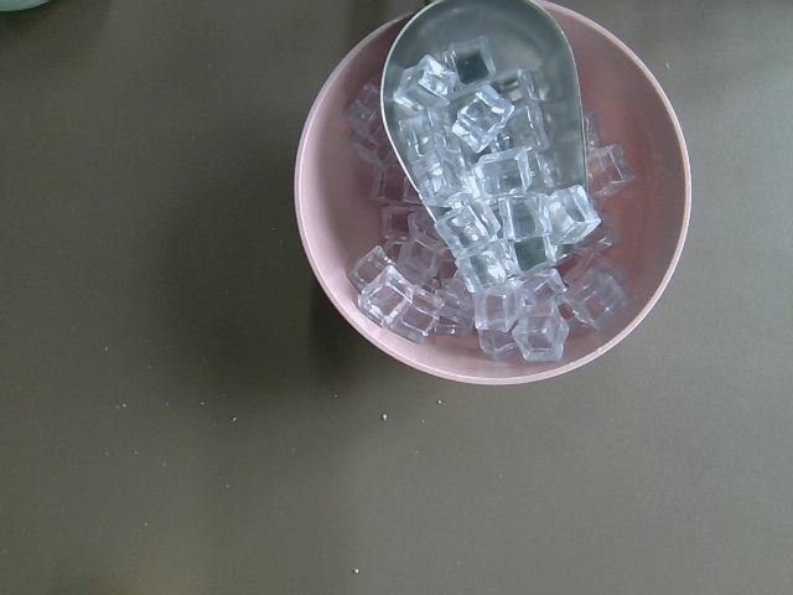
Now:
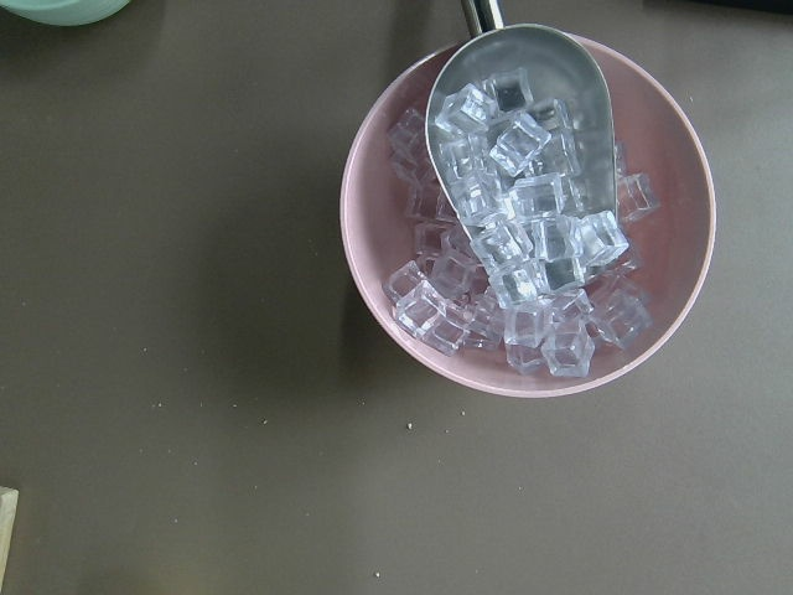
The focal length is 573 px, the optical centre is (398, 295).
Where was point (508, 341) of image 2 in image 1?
[479, 326]
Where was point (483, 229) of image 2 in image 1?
[449, 210]
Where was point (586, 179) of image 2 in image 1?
[554, 152]
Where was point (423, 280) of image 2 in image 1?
[388, 266]
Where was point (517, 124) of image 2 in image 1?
[478, 97]
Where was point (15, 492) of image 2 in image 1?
out of view
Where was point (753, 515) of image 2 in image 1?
[741, 494]
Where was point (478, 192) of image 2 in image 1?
[440, 171]
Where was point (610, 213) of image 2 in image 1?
[580, 188]
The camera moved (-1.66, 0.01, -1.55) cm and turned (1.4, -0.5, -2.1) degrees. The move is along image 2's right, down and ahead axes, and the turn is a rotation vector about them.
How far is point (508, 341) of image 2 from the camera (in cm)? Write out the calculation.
Match in image 1: (479, 326)
Lens distortion: small
Without the rotation = (479, 326) rotated by (-1.4, 0.5, 2.1) degrees = (483, 343)
Parallax in x = 483 - 508 = -25 px
Pixels from centre = 483 - 398 = 85 px
Depth = (focal length * move right - pixels from centre * move ahead) / parallax = (573 * (-1.66) - 85 * (-1.55)) / (-25) = (-951.18 - (-131.75)) / (-25) = -819.43 / (-25) = 32.8 cm
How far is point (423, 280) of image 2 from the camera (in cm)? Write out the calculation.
Match in image 1: (388, 266)
Lens distortion: small
Without the rotation = (388, 266) rotated by (-1.4, 0.5, 2.1) degrees = (394, 280)
Parallax in x = 394 - 423 = -29 px
Pixels from centre = 394 - 398 = -4 px
Depth = (focal length * move right - pixels from centre * move ahead) / parallax = (573 * (-1.66) - (-4) * (-1.55)) / (-29) = (-951.18 - 6.2) / (-29) = -957.38 / (-29) = 33.0 cm
